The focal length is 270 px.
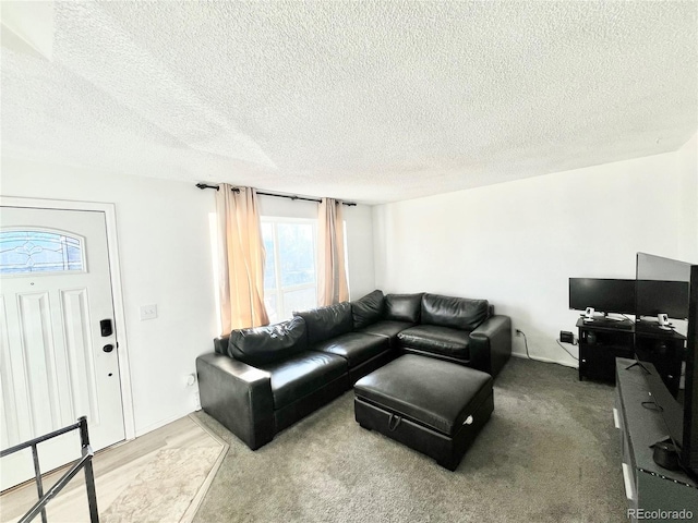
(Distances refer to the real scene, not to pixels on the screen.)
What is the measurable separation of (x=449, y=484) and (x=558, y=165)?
10.2 feet

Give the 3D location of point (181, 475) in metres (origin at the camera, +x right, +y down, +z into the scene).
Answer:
(-1.20, 1.54, 1.96)

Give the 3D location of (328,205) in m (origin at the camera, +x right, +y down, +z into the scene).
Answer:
(-0.30, -0.85, 4.11)

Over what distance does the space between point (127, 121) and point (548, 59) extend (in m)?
2.11

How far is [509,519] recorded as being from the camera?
4.91ft

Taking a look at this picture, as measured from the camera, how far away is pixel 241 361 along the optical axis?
2.70 m

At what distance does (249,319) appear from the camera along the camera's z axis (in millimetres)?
3111

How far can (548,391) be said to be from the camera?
272cm

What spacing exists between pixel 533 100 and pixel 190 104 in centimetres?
181

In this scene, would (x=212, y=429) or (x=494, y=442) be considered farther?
(x=212, y=429)

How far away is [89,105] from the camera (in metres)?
1.33

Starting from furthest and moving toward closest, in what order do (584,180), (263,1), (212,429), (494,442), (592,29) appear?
(584,180) > (212,429) > (494,442) > (592,29) > (263,1)

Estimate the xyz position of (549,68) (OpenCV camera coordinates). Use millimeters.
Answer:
(902, -872, 1226)

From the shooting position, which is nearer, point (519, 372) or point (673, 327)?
point (673, 327)

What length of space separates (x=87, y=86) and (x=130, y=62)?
0.34 meters

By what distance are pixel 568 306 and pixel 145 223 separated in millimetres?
4518

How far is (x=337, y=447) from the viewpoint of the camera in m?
2.13

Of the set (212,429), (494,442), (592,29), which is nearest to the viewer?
(592,29)

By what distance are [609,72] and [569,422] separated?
2.49 m

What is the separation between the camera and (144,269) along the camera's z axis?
2.49m

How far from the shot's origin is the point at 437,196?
13.6ft

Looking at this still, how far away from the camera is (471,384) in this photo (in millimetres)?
2191

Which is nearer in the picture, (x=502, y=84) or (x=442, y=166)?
(x=502, y=84)
